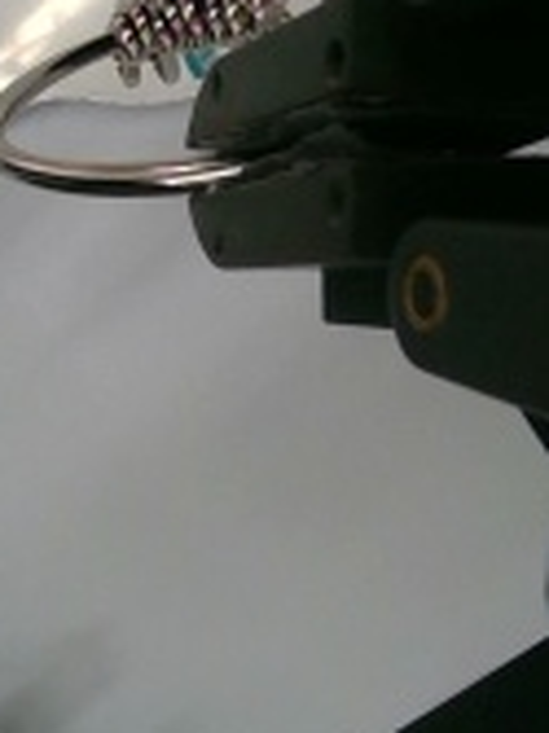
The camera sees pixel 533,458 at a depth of 14.3 inches.
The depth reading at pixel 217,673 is 15.9 inches.
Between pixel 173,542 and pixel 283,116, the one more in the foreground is pixel 283,116.
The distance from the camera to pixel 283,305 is 13.7 inches.
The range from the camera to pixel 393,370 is 14.0 inches.
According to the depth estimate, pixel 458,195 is 3.2 inches from the camera.
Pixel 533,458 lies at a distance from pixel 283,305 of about 4.3 inches.
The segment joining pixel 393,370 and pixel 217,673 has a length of 5.9 inches.
